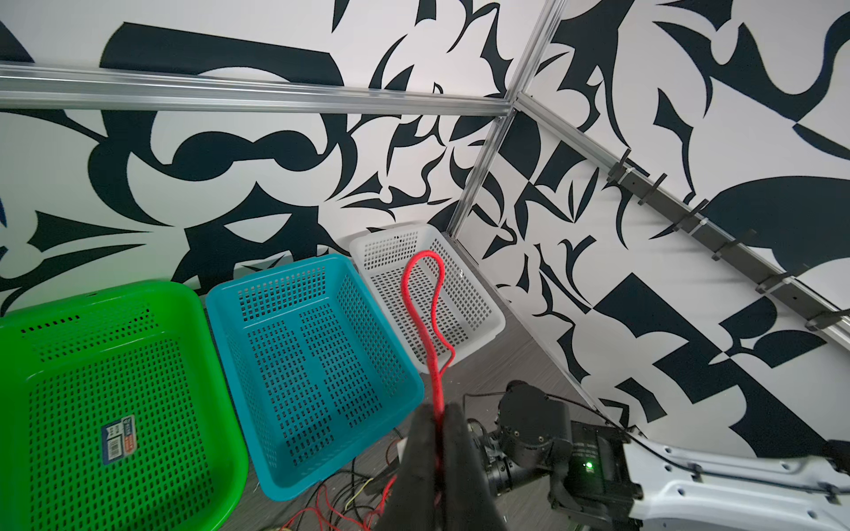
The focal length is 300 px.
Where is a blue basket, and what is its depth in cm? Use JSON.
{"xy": [323, 377], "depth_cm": 58.0}
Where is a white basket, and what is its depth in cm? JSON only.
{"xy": [470, 319], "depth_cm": 76.6}
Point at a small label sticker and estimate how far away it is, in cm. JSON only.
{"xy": [119, 445], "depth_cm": 42.5}
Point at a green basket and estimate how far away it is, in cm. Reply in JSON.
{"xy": [110, 369], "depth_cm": 47.7}
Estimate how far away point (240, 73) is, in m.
0.40
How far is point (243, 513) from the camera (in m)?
0.43
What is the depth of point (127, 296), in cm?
47.7
